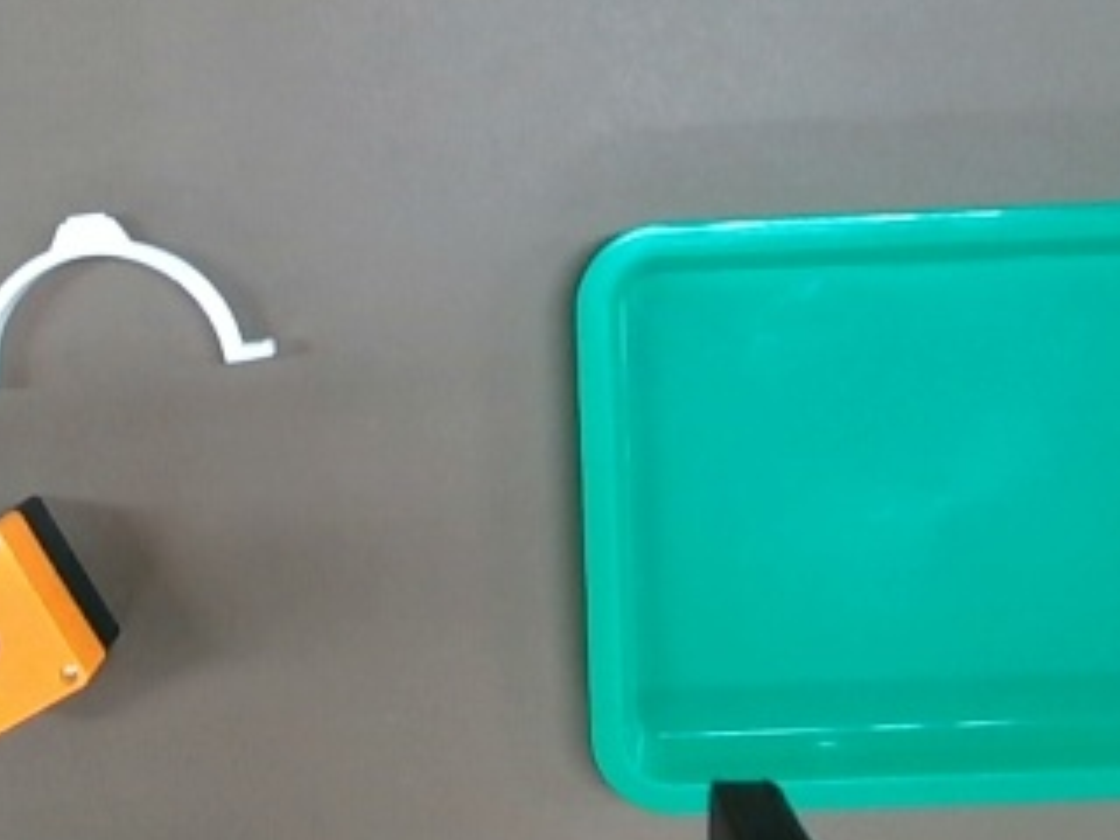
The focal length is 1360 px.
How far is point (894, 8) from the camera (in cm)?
58.5
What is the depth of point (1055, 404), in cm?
60.1
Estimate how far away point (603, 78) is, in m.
0.59
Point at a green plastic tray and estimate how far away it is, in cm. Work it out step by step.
Location: (971, 502)
Opposite edges: (963, 211), (984, 798)
Apparent size = sqrt((984 - 963)^2 + (798 - 211)^2) = 587 px
True size: about 26.2 cm
Depth = focal length * true size / apparent size = 1360 * 26.2 / 587 = 60.7 cm
